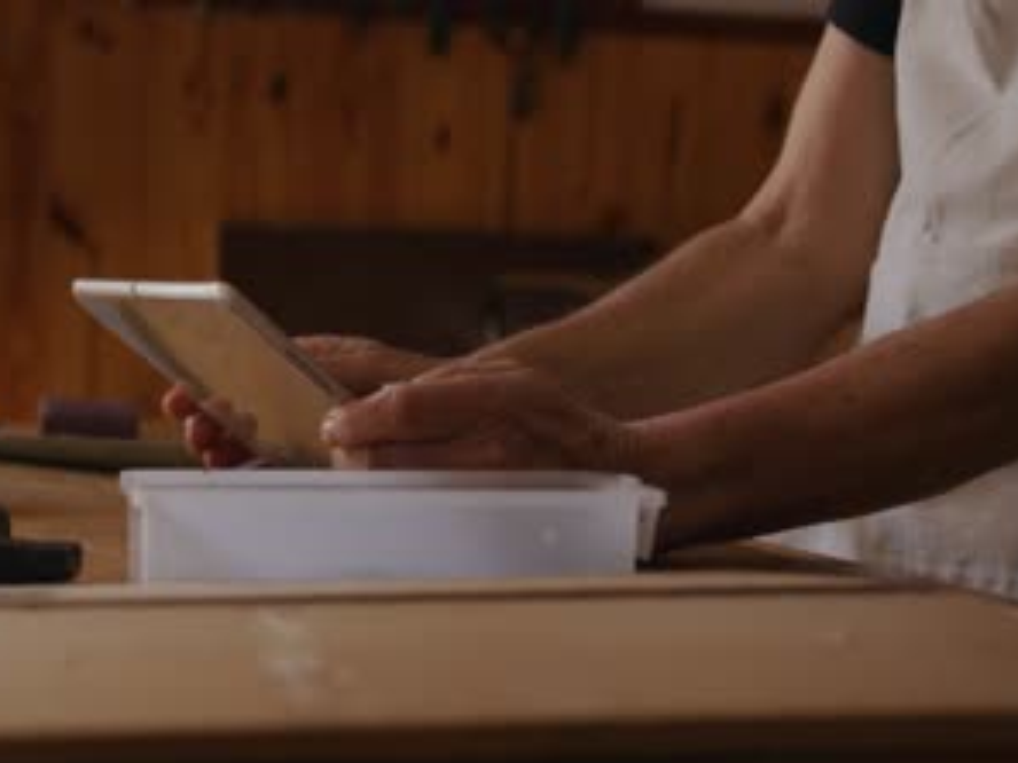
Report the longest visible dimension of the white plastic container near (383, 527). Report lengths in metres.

Approx. 0.23 m.

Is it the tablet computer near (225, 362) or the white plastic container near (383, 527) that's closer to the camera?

The white plastic container.

